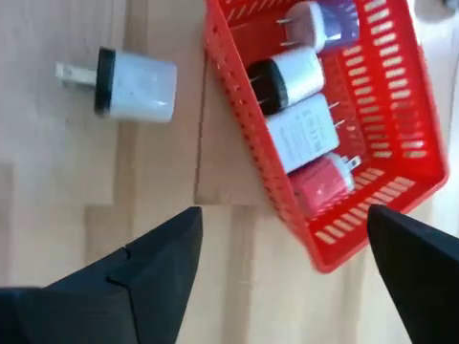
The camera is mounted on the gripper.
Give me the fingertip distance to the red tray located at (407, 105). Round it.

6 in

